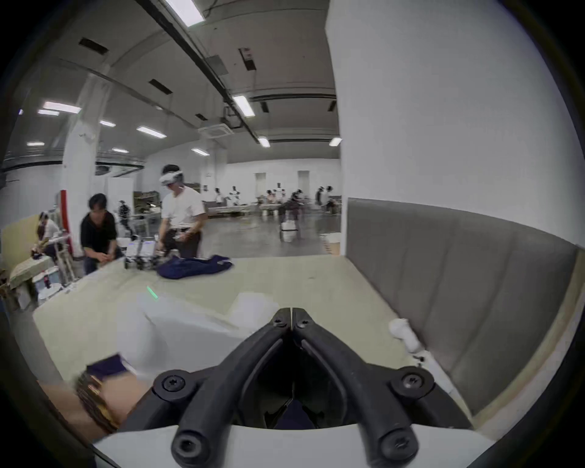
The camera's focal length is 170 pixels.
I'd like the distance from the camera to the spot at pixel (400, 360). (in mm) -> It's 314 millimetres away.
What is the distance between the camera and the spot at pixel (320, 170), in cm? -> 755.5 centimetres from the camera.
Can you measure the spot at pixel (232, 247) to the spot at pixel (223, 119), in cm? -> 419.8 centimetres
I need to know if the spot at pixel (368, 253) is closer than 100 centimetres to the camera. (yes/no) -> yes
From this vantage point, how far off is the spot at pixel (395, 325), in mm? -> I'd say 420 millimetres.
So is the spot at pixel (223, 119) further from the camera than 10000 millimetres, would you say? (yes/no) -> no
